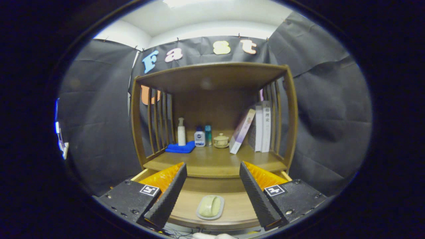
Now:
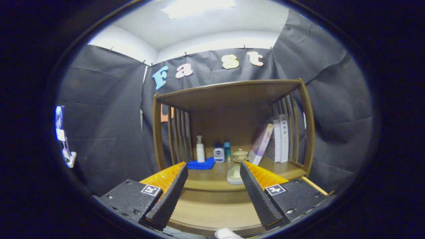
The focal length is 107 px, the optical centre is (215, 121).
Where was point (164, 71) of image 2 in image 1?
[154, 56]
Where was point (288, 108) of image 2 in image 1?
[272, 95]
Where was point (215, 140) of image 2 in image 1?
[197, 123]
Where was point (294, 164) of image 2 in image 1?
[275, 156]
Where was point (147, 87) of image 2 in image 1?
[136, 71]
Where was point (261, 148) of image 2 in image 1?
[240, 134]
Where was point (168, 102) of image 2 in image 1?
[151, 82]
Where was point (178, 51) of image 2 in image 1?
[171, 37]
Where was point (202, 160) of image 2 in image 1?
[183, 144]
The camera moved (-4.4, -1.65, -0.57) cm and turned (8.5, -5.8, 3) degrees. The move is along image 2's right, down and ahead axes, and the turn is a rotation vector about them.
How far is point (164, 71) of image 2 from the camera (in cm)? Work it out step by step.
In image 1: (154, 56)
Lens distortion: too large to triangulate
Depth by eye ≈ 110.6 cm
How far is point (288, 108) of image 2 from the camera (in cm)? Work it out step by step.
In image 1: (272, 95)
Lens distortion: too large to triangulate
Depth by eye ≈ 39.2 cm
